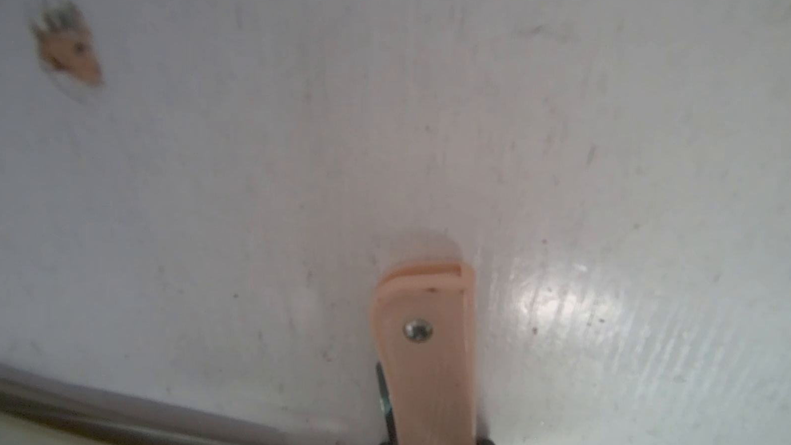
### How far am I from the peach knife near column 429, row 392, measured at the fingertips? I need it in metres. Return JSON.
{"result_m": 0.032}

